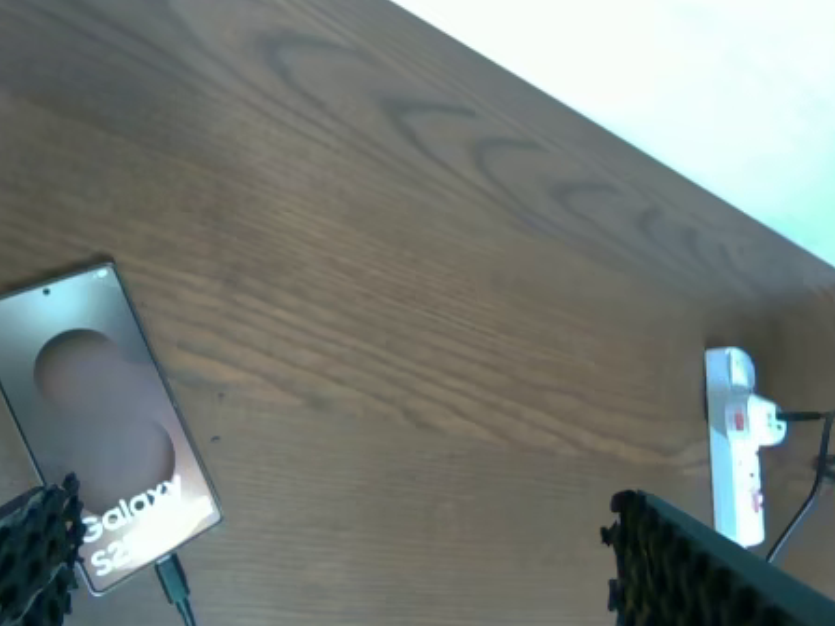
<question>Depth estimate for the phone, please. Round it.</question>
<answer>0.32 m.</answer>
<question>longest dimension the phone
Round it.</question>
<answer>0.16 m.</answer>
